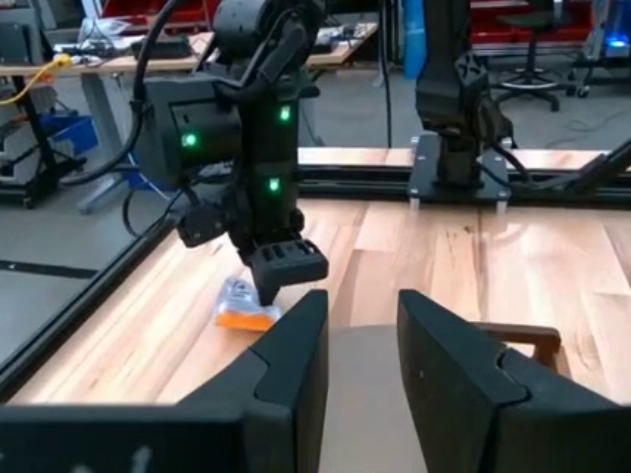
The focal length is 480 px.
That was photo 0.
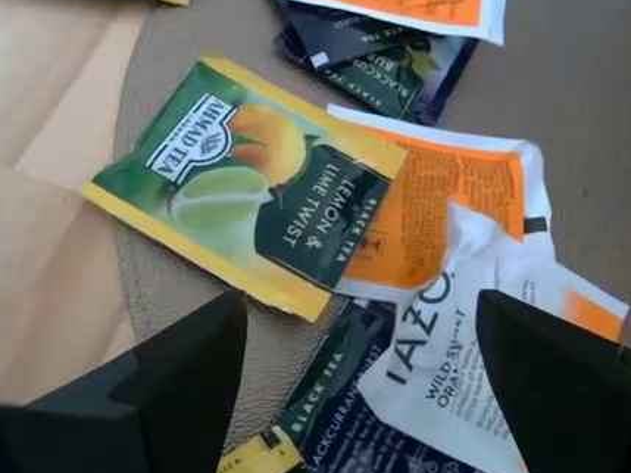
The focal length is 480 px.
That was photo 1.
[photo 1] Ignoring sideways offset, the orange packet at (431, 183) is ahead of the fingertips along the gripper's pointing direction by 6.3 cm.
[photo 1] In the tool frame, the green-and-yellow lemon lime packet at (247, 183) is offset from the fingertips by 3.3 cm to the left, 2.0 cm up and 4.4 cm forward.
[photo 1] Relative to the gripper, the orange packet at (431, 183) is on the right.
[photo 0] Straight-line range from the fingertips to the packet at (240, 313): 36.0 cm.
